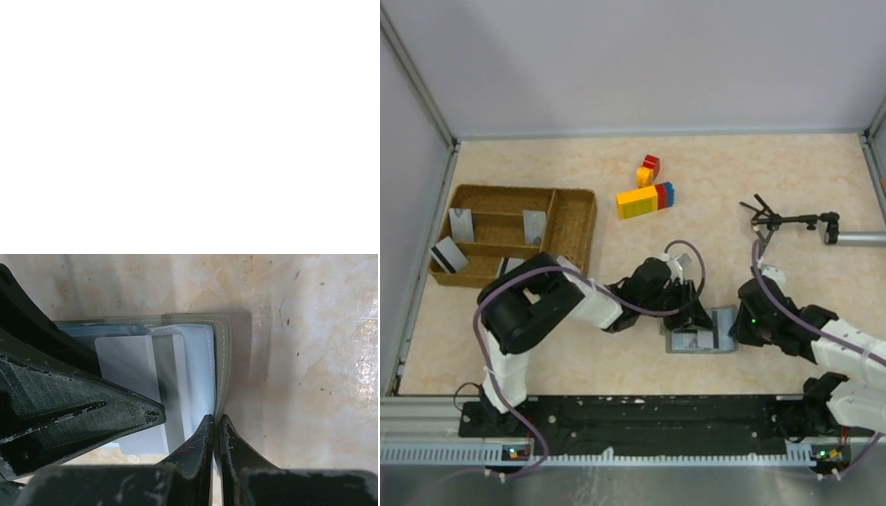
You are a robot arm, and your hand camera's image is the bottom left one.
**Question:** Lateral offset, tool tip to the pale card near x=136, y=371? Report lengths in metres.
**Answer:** left: 0.055 metres

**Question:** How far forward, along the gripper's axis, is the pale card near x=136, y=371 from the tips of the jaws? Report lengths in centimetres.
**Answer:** about 2.8 centimetres

